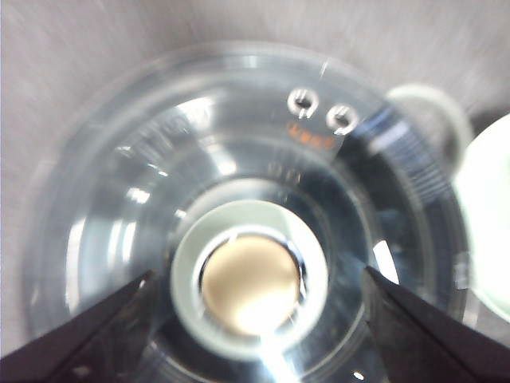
Q: Compared with the knob, does the lid have more room between it and the photo's bottom edge?
A: Yes.
Q: In a top-to-bottom list of what's in the photo, would the lid be placed ahead of the knob?
A: Yes.
